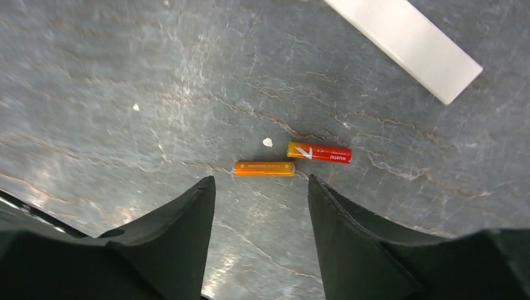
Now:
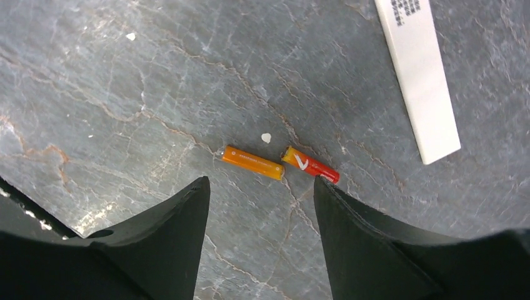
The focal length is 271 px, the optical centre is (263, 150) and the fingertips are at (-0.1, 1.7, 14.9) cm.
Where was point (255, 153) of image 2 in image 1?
[264, 159]
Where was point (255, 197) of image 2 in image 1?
[283, 200]
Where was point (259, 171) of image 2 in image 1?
[272, 174]
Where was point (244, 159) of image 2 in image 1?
[254, 168]
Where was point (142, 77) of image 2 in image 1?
[155, 133]
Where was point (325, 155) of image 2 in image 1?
[331, 137]
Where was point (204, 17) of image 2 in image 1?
[176, 69]
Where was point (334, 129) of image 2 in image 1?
[326, 110]
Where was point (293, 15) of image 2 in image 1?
[241, 31]
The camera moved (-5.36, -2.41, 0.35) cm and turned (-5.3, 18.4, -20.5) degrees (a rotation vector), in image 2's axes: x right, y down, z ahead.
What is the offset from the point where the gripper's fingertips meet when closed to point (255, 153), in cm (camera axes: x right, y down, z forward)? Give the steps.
In image 1: (264, 159)
Lens distortion: small
Without the rotation = (264, 159) rotated by (5.3, -18.4, 20.5) degrees = (177, 118)
Parallax in x = 177 - 255 = -78 px
Pixels from centre = 177 - 263 = -86 px
Depth = (focal length × move right - pixels from centre × move ahead) / parallax = (271 × (-5.36) - (-86) × 0.35) / (-78) = (-1452.56 - (-30.1)) / (-78) = -1422.46 / (-78) = 18.2 cm
Right of the camera = (x - centre x) × depth / focal length = (255 - 263) × 18.2 / 271 = -0.5 cm
Down from the camera = (y - centre y) × depth / focal length = (153 - 150) × 18.2 / 271 = 0.2 cm
Offset = (right, down, depth) - fingertips = (-0.5, 0.2, 18.2) - (-0.1, 1.7, 14.9) = (-0.4, -1.5, 3.3) cm
Between the fingers? no
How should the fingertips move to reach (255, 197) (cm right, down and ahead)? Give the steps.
In image 1: (283, 200)
Lens distortion: small
Without the rotation = (283, 200) rotated by (5.3, -18.4, 20.5) degrees = (182, 164)
Parallax in x = 182 - 255 = -73 px
Pixels from centre = 182 - 263 = -81 px
Depth = (focal length × move right - pixels from centre × move ahead) / parallax = (271 × (-5.36) - (-81) × 0.35) / (-73) = (-1452.56 - (-28.35)) / (-73) = -1424.21 / (-73) = 19.5 cm
Right of the camera = (x - centre x) × depth / focal length = (255 - 263) × 19.5 / 271 = -0.6 cm
Down from the camera = (y - centre y) × depth / focal length = (197 - 150) × 19.5 / 271 = 3.4 cm
Offset = (right, down, depth) - fingertips = (-0.6, 3.4, 19.5) - (-0.1, 1.7, 14.9) = (-0.5, 1.7, 4.6) cm
Between the fingers? no
